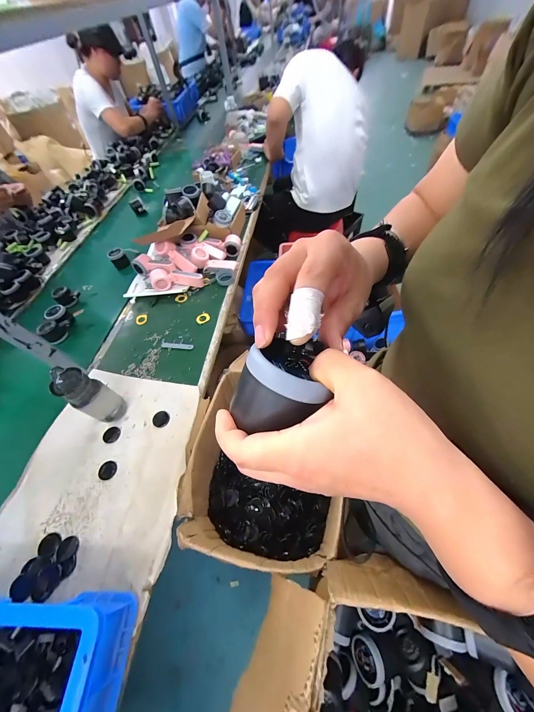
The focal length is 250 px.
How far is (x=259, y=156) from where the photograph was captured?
1.418 m

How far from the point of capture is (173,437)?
21.99 inches

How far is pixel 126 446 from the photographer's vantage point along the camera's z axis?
0.565m

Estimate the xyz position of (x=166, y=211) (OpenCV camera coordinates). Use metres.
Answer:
(-0.364, -0.523, 0.913)

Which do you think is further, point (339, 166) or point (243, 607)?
point (339, 166)

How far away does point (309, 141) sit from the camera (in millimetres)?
1200

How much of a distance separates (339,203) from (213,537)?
60.49 inches

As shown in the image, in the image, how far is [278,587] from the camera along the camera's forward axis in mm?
440

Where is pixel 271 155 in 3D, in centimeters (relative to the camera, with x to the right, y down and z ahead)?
(2.4, -100.0, 125.8)

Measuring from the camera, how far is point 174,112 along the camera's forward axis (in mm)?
1768

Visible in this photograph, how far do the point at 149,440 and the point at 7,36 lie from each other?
0.862m

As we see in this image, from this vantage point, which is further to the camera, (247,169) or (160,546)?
(247,169)

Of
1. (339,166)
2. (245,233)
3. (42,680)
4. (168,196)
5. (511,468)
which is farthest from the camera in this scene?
(339,166)

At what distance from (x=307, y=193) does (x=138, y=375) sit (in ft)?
3.749

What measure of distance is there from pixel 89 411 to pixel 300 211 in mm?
1429

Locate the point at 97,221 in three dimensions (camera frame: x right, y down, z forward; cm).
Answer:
(-77.6, -61.9, 115.9)

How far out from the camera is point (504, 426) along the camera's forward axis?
5.21 inches

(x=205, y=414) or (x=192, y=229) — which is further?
(x=192, y=229)

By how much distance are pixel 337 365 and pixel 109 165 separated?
1764mm

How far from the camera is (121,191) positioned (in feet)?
4.370

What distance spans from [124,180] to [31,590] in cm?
166.2

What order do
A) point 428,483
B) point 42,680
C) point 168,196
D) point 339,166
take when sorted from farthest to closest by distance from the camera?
1. point 339,166
2. point 168,196
3. point 42,680
4. point 428,483

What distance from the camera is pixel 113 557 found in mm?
453
